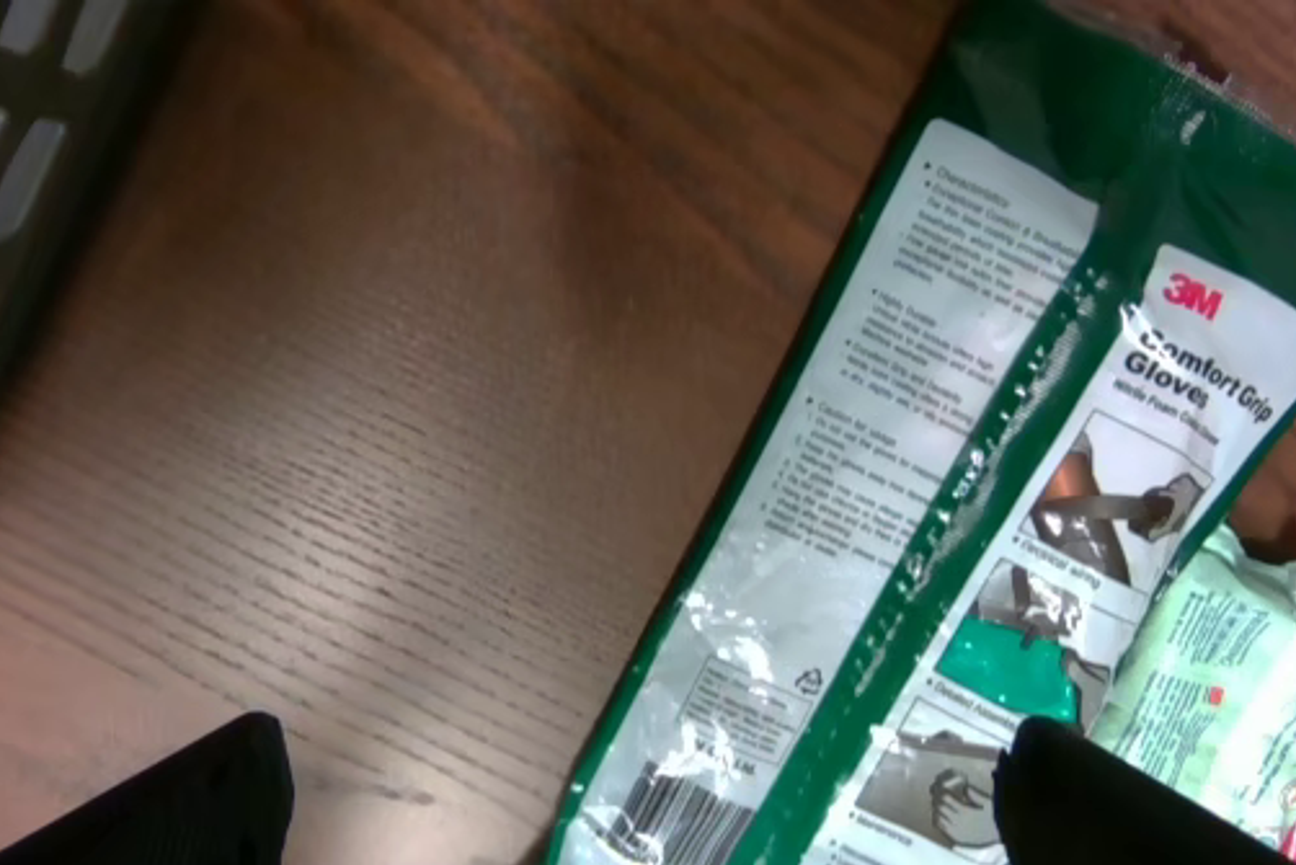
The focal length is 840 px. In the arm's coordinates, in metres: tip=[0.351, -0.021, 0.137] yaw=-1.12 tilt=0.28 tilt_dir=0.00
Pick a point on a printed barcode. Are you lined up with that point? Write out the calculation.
Printed barcode: at (680, 827)
Spot straight below the gripper: (570, 481)
Error right in the image ≈ 0.032 m
Error up in the image ≈ -0.104 m
Image right, in the arm's axes = (cos(yaw), sin(yaw)) = (cos(-1.12), sin(-1.12)) = (0.436, -0.900)
Image up, in the arm's axes = (-sin(yaw), cos(yaw)) = (0.900, 0.436)
Move = error right * image right + error up * image up = 0.032 * (0.436, -0.900) + (-0.104) * (0.900, 0.436) = (-0.080, -0.074) m
New position = tip + move = (0.351, -0.021) + (-0.080, -0.074) = (0.271, -0.095) m
Length of the move = sqrt((-0.080)^2 + (-0.074)^2) = 0.109 m
Lined up (within 0.02 m)? 0.109 >= 0.02, so no
